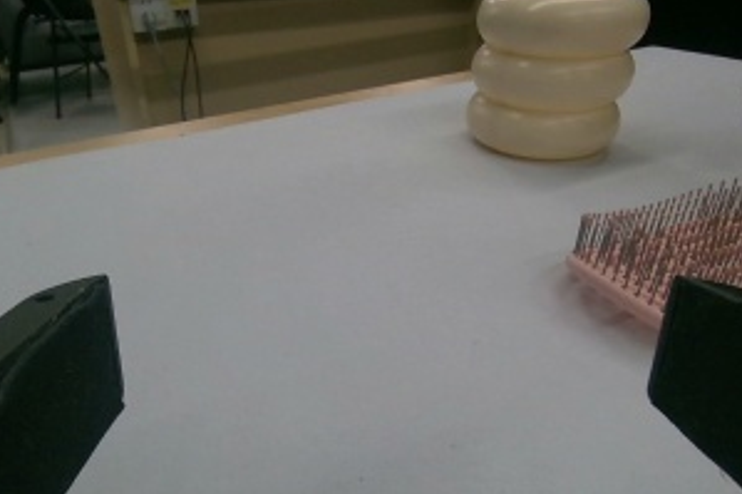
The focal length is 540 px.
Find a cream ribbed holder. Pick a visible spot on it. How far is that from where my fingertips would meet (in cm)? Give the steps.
Where the fingertips would meet: pixel (376, 316), depth ≈ 11.2 cm
Cream ribbed holder: pixel (552, 65), depth ≈ 32.3 cm
Forward = object depth − fingertip depth = 32.3 − 11.2 = 21.1 cm
Right of the fingertips ≈ 12.7 cm
Down from the fingertips ≈ -13.9 cm
Total distance = √(forward² + right² + down²) = √(21.1² + 12.7² + (-13.9)²) = 28.3 cm
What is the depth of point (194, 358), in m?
0.205
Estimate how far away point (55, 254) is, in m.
0.276
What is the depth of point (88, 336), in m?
0.085
